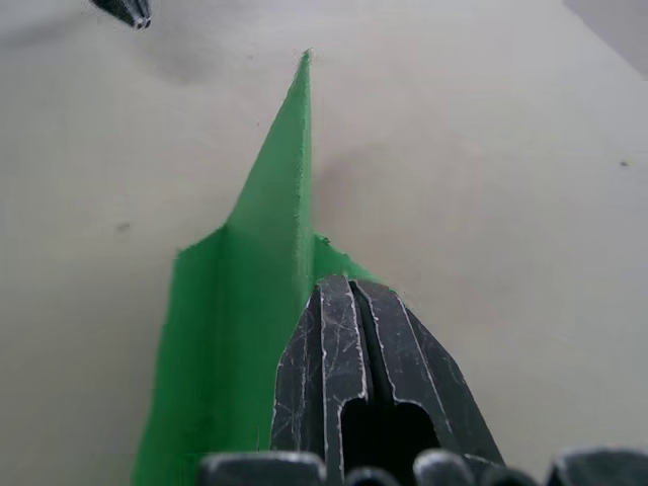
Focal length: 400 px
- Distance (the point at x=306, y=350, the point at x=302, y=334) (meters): 0.004
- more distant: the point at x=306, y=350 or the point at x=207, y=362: point at x=207, y=362
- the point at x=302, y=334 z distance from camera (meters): 0.071
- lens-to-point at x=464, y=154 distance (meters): 0.184
